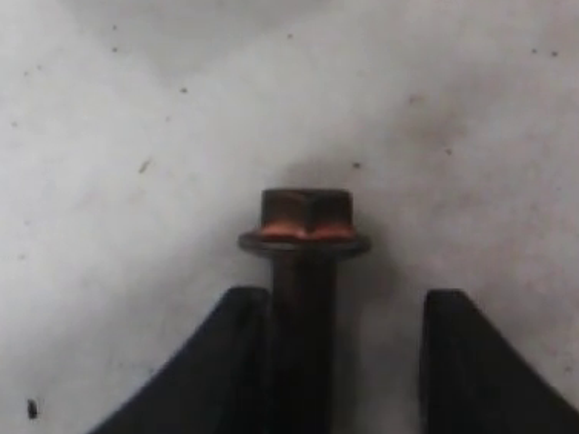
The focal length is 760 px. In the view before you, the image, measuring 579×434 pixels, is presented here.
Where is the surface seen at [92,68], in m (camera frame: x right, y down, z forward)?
(-0.032, -0.024, 0.124)

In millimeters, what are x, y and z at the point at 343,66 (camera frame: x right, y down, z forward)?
(9, -25, 124)

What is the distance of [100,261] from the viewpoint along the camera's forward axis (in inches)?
4.88

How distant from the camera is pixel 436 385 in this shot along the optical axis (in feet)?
0.350

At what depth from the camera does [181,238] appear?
124 mm

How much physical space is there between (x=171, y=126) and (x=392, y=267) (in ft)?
0.140

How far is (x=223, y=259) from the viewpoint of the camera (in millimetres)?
124

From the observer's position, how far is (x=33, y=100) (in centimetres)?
12.4

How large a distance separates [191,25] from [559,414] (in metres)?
0.081

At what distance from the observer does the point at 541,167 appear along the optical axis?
0.404ft

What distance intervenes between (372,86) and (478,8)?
0.022 meters

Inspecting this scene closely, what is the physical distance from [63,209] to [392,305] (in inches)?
2.15

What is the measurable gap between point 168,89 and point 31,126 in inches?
0.88

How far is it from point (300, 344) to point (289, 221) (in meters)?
0.018

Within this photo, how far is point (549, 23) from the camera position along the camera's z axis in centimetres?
12.3

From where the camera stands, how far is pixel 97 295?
0.124 m

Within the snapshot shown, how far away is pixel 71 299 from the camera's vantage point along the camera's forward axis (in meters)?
0.124

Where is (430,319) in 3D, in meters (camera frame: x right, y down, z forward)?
(0.020, 0.015, 0.110)
